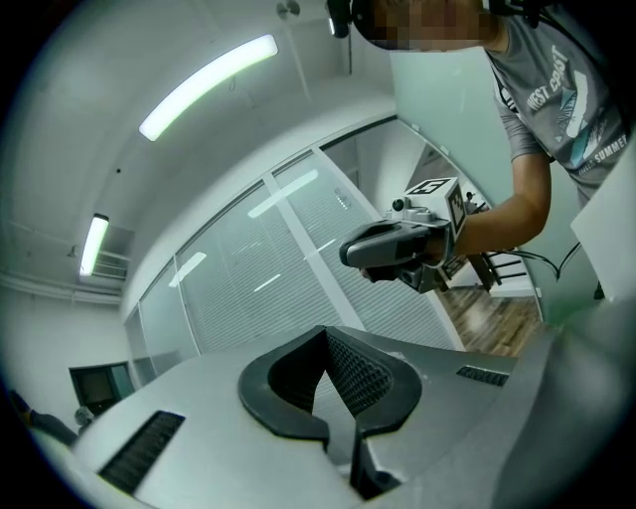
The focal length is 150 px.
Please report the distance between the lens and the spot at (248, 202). 114.8 cm
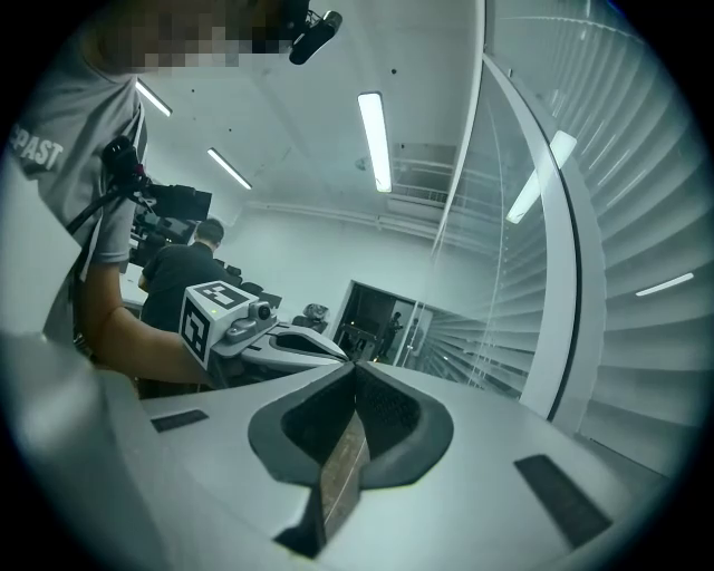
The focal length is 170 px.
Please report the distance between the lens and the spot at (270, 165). 313.2 cm
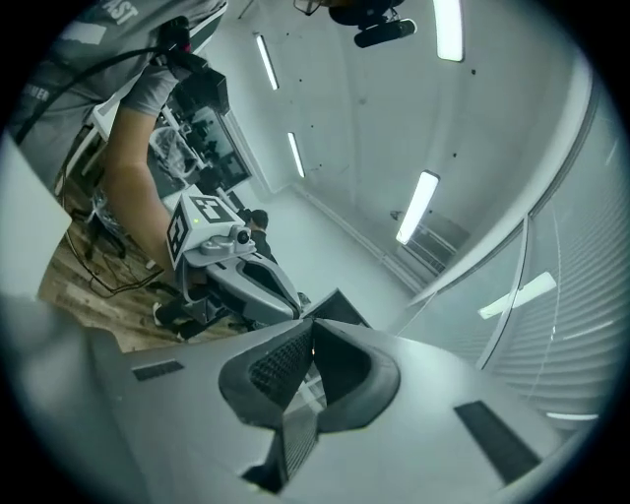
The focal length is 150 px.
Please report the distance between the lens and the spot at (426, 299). 162.1 cm
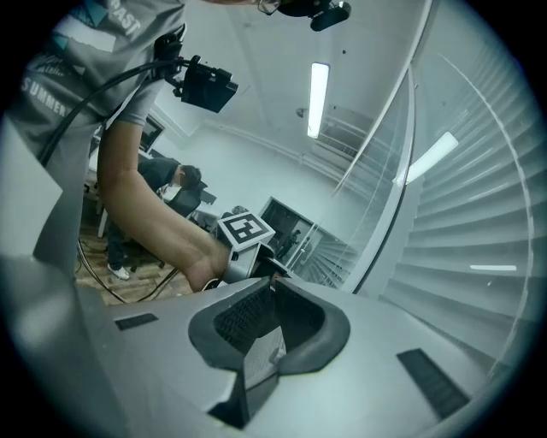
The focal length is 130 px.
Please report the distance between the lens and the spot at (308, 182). 312.8 cm
